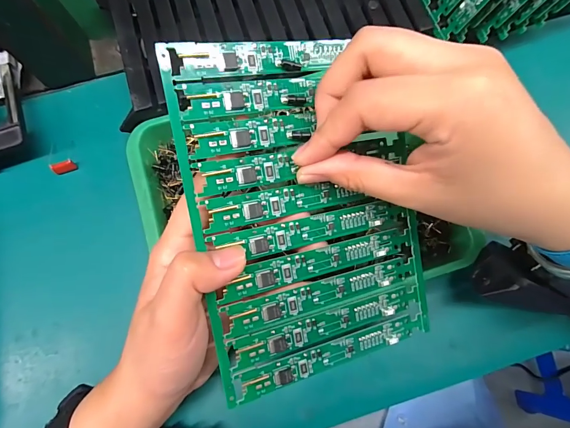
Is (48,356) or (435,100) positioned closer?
(435,100)

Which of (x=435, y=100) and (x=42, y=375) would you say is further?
(x=42, y=375)

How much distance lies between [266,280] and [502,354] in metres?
0.182

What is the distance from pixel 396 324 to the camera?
191 millimetres

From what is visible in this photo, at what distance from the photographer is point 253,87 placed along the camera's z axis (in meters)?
0.155

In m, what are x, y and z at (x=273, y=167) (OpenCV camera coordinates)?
(-0.006, -0.022, 0.162)

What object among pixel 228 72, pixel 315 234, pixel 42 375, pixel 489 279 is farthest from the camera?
pixel 42 375

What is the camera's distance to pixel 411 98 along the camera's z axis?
4.63 inches

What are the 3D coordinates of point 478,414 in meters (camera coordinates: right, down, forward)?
(0.220, 0.227, 0.384)

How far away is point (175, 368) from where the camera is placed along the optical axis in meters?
0.146

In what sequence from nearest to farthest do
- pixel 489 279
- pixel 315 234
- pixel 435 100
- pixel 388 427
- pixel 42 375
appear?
pixel 435 100 → pixel 315 234 → pixel 489 279 → pixel 42 375 → pixel 388 427

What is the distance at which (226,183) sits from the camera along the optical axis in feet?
0.507

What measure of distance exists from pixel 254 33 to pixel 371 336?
8.75 inches

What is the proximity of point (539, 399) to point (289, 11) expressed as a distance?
3.538ft

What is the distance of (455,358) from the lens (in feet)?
0.755

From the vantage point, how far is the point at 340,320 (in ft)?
0.585

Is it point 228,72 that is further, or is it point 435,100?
point 228,72

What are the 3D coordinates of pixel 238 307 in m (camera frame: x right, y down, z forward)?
(-0.022, 0.044, 0.159)

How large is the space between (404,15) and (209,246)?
8.92 inches

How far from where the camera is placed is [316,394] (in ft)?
0.731

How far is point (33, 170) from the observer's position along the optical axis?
261 millimetres

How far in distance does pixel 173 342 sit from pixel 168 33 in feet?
0.731

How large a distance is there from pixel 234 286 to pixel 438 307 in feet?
0.519
